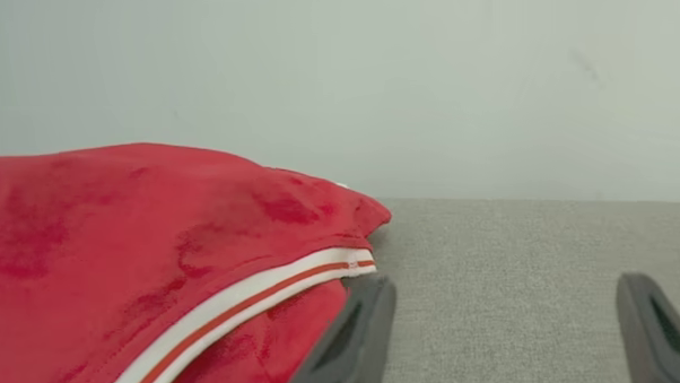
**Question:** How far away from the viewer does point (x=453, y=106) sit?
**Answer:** 60.5 cm

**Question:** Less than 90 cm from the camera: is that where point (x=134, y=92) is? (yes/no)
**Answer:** yes

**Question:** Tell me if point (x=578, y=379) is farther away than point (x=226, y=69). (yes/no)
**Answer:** no

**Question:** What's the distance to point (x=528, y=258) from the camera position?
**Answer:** 33.5 cm

